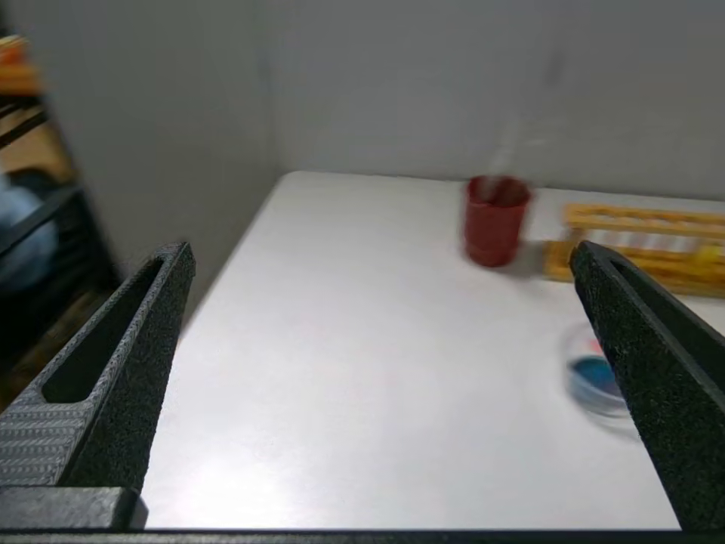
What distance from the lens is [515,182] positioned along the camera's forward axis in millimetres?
587

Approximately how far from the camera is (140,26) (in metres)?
0.700

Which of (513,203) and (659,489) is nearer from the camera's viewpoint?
(659,489)

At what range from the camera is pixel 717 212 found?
0.683m

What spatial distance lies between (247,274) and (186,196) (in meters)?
0.395

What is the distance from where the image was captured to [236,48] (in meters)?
0.698

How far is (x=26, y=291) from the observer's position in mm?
1041

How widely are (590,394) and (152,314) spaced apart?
0.441 m

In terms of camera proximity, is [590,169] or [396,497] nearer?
[396,497]

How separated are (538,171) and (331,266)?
0.368m

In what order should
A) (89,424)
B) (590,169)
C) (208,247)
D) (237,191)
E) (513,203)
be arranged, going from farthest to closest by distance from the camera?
1. (208,247)
2. (237,191)
3. (590,169)
4. (513,203)
5. (89,424)

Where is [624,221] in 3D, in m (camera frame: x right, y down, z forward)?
(0.275, -0.054, 0.520)

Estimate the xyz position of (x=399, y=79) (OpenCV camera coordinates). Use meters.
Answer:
(0.051, -0.273, 0.690)

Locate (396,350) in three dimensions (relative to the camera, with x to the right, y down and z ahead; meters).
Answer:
(0.035, 0.080, 0.501)

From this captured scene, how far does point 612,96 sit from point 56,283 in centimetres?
117.8

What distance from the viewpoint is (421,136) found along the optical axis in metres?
0.743

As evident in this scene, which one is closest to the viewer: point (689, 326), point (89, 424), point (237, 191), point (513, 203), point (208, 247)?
point (89, 424)

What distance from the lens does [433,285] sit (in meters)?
0.577

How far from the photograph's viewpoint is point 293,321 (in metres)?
0.535

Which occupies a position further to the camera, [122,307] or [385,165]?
[385,165]

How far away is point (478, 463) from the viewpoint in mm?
404

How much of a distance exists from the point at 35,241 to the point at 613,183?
1148 millimetres

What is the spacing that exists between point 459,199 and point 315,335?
0.327 meters
